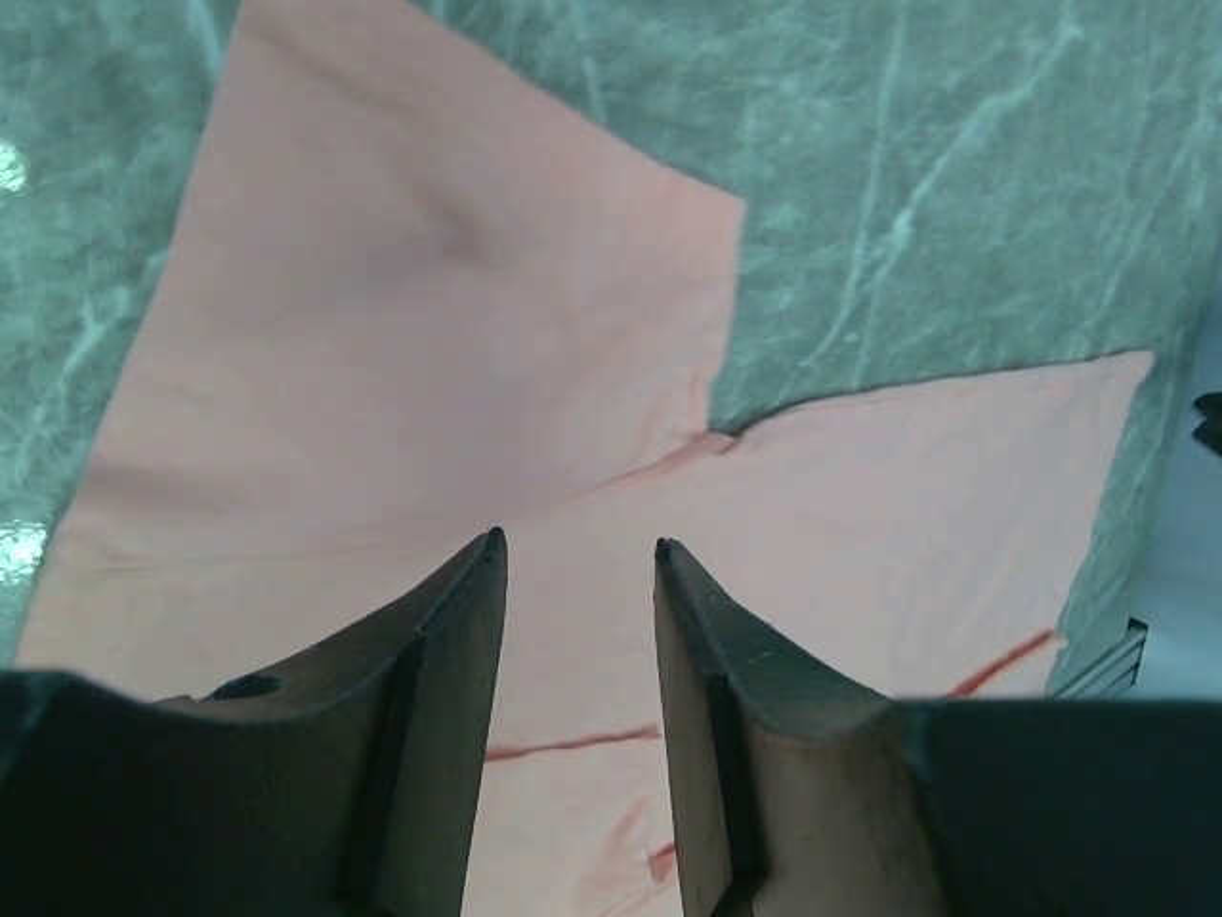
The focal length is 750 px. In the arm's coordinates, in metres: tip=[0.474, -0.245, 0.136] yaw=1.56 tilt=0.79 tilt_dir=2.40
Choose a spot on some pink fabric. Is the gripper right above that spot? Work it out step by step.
Pink fabric: pixel (440, 316)
Going straight down, the gripper lands at: (390, 419)
Error right in the image ≈ 0.019 m
Error up in the image ≈ 0.031 m
Image right, in the arm's axes = (cos(yaw), sin(yaw)) = (cos(1.56), sin(1.56)) = (0.011, 1.000)
Image up, in the arm's axes = (-sin(yaw), cos(yaw)) = (-1.000, 0.011)
Move = error right · image right + error up · image up = 0.019 · (0.011, 1.000) + 0.031 · (-1.000, 0.011) = (-0.031, 0.019) m
Target = tip + move = (0.474, -0.245) + (-0.031, 0.019) = (0.443, -0.226) m
Distance to move = √((-0.031)² + 0.019²) = 0.036 m
Lined up (within 0.02 m)? 0.036 ≥ 0.02, so no
